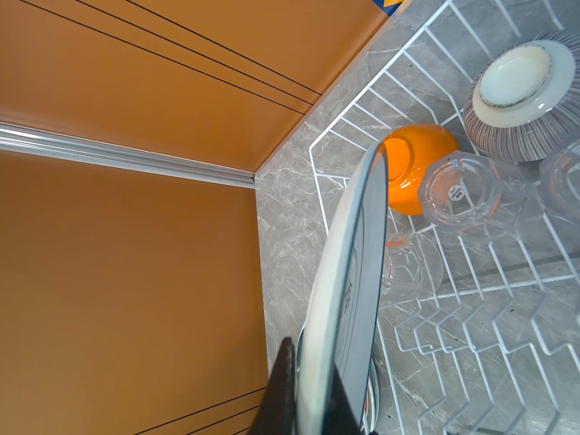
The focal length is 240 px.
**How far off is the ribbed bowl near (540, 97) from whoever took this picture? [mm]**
186

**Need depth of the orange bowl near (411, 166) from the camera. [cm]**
27.8

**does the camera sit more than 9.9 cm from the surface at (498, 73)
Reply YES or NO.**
YES

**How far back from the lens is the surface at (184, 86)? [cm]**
54.0

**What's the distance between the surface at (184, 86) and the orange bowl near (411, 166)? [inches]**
19.8

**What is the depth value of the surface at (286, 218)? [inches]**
25.9

